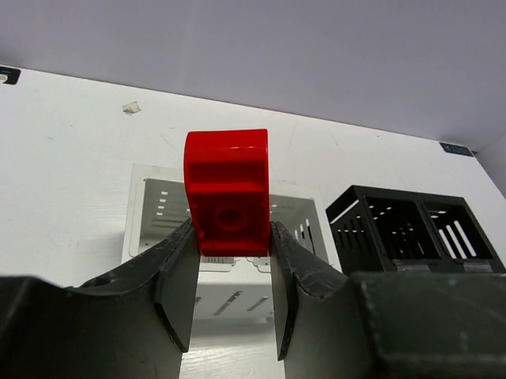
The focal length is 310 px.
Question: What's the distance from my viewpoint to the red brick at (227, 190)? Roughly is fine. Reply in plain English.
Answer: The z-distance from the camera to the red brick at (227, 190) is 5 inches.

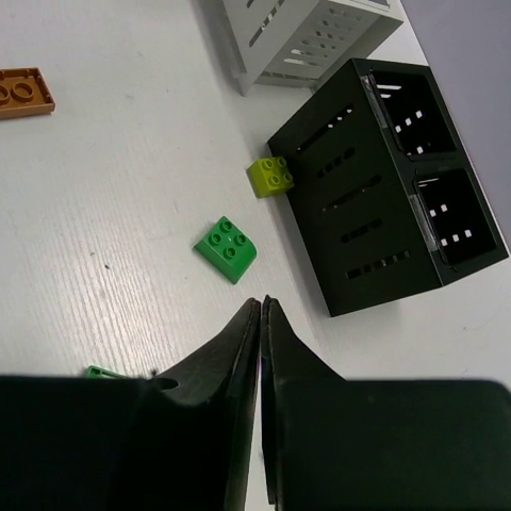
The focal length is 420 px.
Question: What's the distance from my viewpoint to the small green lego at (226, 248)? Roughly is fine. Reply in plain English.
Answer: The z-distance from the camera to the small green lego at (226, 248) is 13 inches.

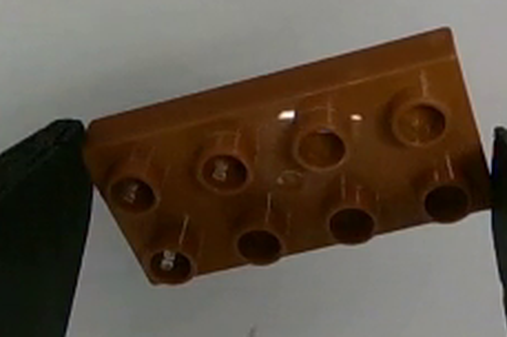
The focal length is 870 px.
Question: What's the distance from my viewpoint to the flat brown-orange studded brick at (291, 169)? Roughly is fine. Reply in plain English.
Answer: The z-distance from the camera to the flat brown-orange studded brick at (291, 169) is 6 inches.

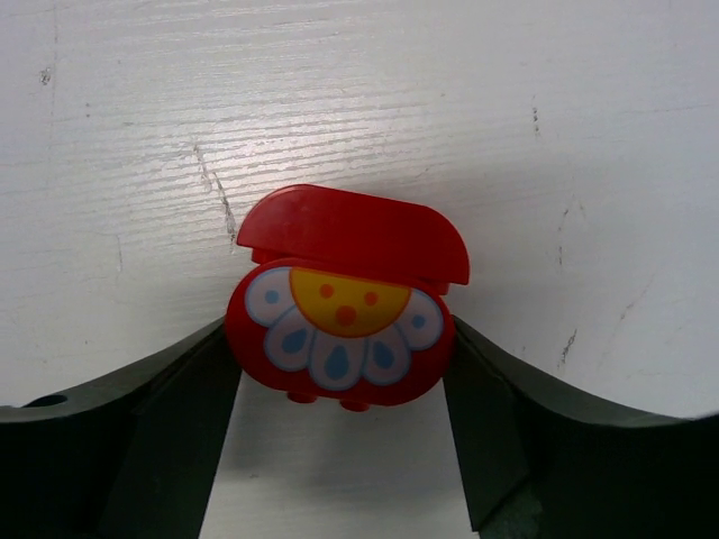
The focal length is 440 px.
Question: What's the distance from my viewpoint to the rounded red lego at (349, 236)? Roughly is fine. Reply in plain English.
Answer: The z-distance from the camera to the rounded red lego at (349, 236) is 5 inches.

